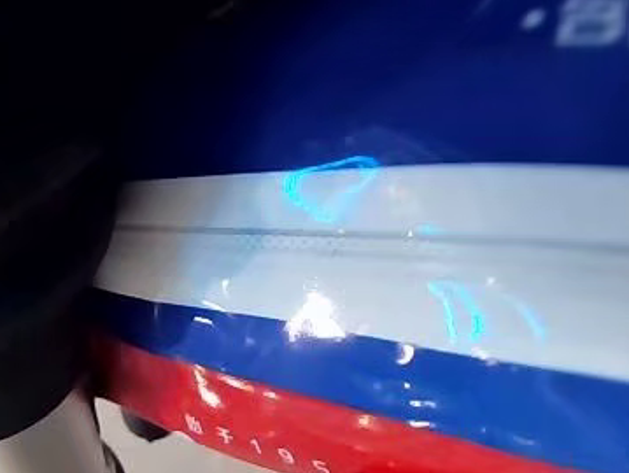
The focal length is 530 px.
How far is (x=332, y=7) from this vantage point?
0.309 ft

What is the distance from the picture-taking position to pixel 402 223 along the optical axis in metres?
0.077

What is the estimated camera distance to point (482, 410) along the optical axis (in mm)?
80

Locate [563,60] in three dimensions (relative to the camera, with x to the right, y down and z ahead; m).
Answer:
(0.028, -0.020, 0.071)

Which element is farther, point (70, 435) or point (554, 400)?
point (70, 435)

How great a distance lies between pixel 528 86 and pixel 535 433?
46 mm

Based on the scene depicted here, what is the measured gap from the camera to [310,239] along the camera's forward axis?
0.085m

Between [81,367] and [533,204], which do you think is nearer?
[533,204]

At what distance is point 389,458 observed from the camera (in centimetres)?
9.1

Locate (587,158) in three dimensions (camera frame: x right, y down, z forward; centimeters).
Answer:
(2.9, -0.8, 6.7)

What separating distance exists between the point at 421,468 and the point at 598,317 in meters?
0.038

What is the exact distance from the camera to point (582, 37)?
0.071 m

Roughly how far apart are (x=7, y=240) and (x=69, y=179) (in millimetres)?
16

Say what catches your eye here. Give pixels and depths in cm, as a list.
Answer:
- blue-white-red tube [461,289]: 7.5 cm

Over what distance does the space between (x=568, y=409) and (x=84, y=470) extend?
5.06 inches

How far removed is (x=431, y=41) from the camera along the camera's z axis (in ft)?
0.266

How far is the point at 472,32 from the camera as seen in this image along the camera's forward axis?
7.8cm

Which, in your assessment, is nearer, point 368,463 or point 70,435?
point 368,463
